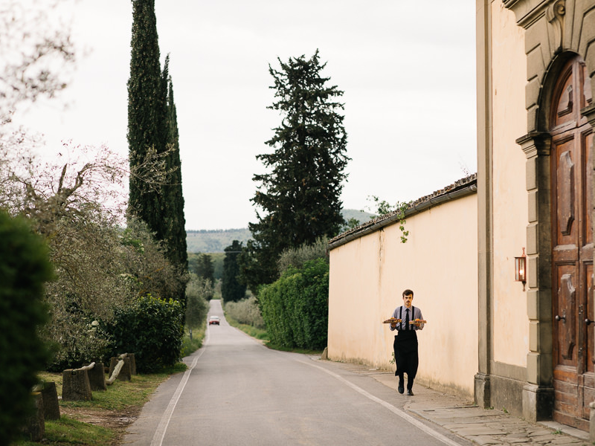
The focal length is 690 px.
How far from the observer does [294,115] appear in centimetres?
4033

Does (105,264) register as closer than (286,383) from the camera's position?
Yes

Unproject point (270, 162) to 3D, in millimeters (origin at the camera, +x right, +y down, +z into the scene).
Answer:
(-1584, -3543, 40481)

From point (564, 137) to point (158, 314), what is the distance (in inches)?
522

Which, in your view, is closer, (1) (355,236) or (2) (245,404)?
(2) (245,404)

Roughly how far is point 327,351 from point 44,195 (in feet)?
65.2

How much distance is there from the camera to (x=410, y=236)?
1563 centimetres

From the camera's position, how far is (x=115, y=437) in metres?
8.63

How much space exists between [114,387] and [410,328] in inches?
236

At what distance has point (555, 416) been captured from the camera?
8751 mm

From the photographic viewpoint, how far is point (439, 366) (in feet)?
43.0

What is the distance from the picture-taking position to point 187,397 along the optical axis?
12.4m

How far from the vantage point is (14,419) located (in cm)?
389

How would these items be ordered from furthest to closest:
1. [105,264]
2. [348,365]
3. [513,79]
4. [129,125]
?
[129,125] > [348,365] > [513,79] > [105,264]

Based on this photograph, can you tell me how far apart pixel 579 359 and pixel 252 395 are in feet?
19.4

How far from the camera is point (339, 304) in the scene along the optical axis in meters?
25.4

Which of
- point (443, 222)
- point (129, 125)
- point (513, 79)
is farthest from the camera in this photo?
point (129, 125)

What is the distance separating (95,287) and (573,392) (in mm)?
6039

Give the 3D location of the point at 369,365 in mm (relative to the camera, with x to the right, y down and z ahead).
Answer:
(2043, 4054, 19648)

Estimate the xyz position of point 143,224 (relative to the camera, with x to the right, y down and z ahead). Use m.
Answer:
(-6.07, 0.04, 27.34)

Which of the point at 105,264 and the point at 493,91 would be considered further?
the point at 493,91

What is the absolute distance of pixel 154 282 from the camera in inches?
1090

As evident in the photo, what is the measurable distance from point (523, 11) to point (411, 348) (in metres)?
5.75
